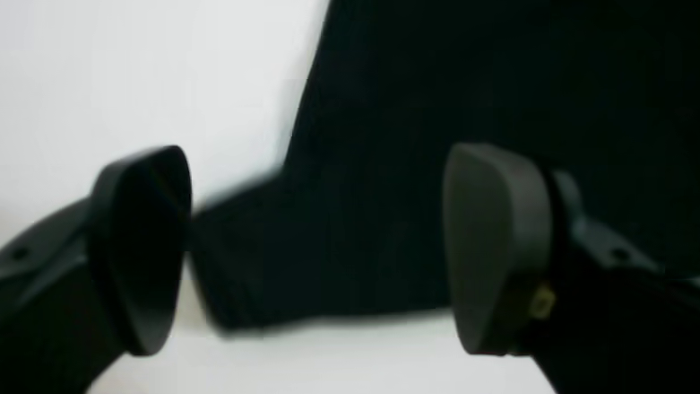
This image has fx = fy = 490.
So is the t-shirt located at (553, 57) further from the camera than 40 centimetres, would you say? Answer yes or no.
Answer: No
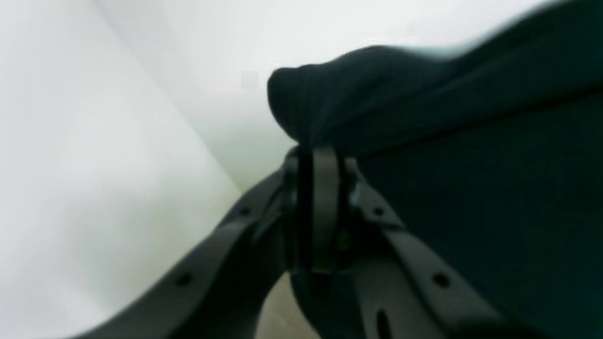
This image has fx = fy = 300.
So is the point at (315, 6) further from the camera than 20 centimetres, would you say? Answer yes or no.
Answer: Yes
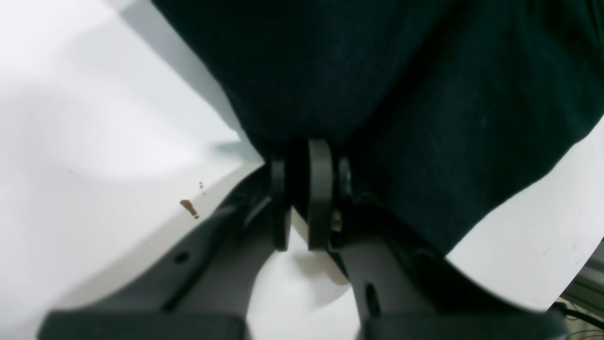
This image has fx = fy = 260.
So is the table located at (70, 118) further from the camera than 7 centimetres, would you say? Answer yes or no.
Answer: Yes
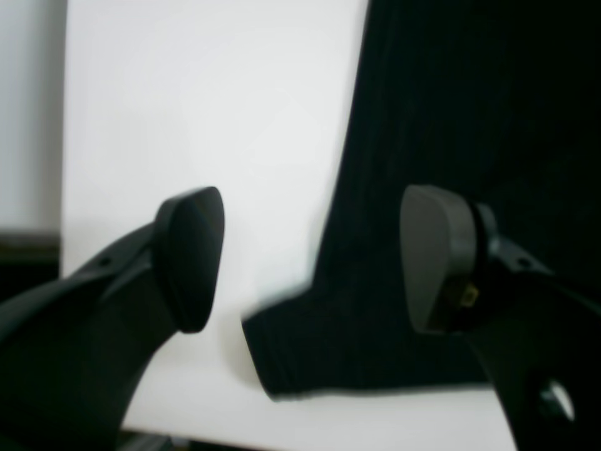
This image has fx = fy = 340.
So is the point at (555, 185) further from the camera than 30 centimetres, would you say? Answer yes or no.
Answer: No
